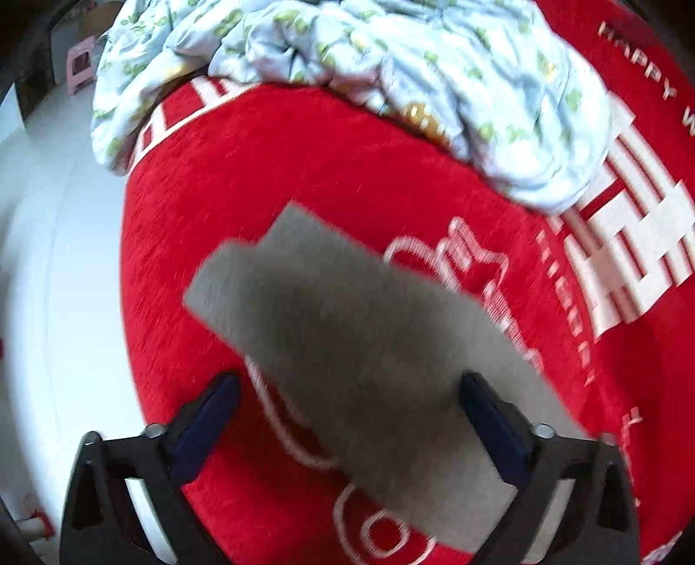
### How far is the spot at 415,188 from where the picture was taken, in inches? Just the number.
5.8

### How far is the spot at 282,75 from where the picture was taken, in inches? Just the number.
6.3

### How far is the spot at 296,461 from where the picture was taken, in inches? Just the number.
3.5

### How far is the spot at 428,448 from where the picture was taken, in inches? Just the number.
3.8

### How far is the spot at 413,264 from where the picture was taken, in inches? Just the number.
4.9

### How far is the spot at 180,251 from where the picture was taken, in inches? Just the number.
4.4

